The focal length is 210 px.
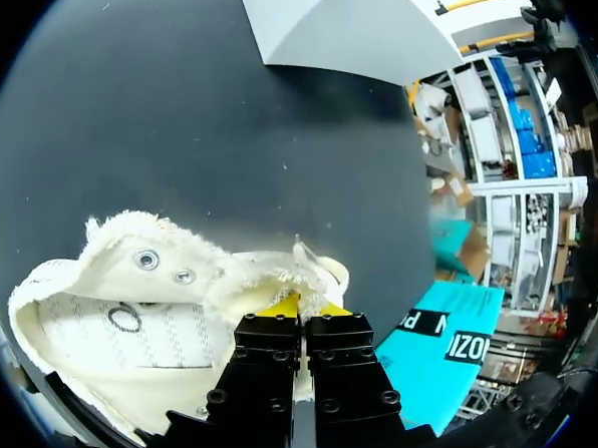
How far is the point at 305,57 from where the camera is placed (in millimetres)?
170

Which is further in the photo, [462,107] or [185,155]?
[462,107]

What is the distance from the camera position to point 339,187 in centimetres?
21.7

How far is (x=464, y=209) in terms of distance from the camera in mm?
1384

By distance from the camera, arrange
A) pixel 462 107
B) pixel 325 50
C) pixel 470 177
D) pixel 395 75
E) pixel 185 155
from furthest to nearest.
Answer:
pixel 470 177
pixel 462 107
pixel 395 75
pixel 325 50
pixel 185 155

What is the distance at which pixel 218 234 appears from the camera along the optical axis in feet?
0.502

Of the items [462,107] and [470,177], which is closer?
[462,107]

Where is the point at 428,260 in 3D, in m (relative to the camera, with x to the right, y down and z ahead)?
(0.240, 0.069, 0.337)

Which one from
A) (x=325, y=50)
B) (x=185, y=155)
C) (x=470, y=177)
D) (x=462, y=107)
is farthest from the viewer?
(x=470, y=177)

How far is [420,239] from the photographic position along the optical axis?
12.43 inches

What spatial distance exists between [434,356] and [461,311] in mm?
101

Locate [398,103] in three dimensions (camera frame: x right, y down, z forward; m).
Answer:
(0.168, -0.205, 0.289)

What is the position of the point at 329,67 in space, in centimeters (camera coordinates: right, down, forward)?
(3.5, -18.9, 20.4)

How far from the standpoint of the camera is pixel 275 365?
0.066 meters

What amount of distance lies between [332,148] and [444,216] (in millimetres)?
1775

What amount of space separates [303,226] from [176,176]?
11.7 centimetres

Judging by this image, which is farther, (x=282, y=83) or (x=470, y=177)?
(x=470, y=177)

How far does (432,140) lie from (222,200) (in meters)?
1.652

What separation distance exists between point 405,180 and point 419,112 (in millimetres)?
1992

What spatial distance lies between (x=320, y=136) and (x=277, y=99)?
58mm

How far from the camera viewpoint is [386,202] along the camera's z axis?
261 mm

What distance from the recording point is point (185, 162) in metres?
0.138

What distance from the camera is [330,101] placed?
0.211 m
